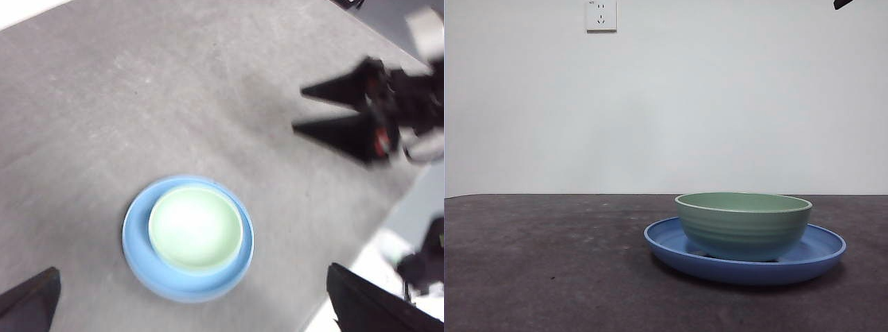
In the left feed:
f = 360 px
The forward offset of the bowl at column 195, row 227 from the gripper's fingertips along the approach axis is 15.7 in.
